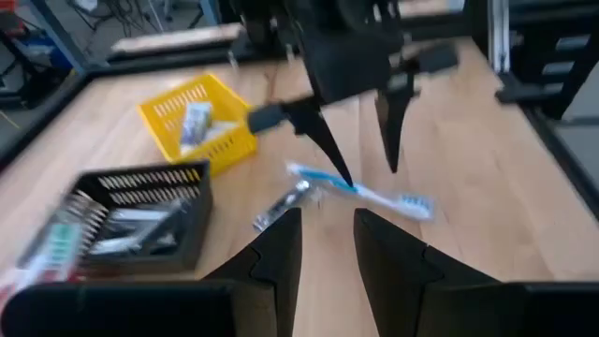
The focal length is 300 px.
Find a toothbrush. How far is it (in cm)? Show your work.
Position in the image: (413, 205)
Edge pixels: (301, 177), (433, 211)
Apparent size = sqrt((433 - 301)^2 + (211 - 177)^2) = 136 px
Real size: about 14.0 cm
Depth = focal length * real size / apparent size = 300 * 14.0 / 136 = 30.9 cm
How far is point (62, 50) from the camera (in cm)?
228.9
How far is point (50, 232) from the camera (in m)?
0.231
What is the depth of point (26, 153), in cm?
46.3
